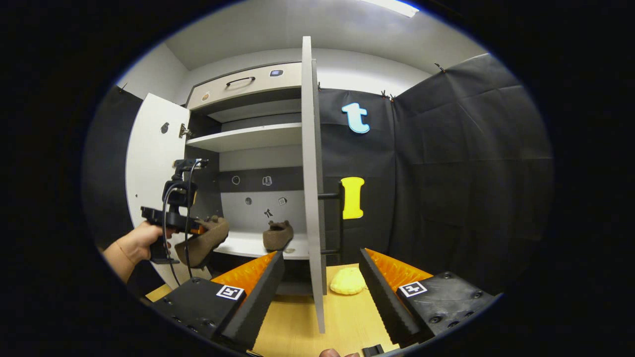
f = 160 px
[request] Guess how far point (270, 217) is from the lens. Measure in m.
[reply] Estimated at 0.745 metres.
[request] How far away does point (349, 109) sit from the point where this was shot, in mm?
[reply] Somewhere near 1068 millimetres.
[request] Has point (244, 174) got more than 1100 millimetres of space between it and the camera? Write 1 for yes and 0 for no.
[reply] 0
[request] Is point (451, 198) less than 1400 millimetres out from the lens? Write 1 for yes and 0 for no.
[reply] 1
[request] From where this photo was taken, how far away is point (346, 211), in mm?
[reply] That's 1085 millimetres.
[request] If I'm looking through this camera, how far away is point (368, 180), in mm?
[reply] I'd estimate 1104 millimetres.
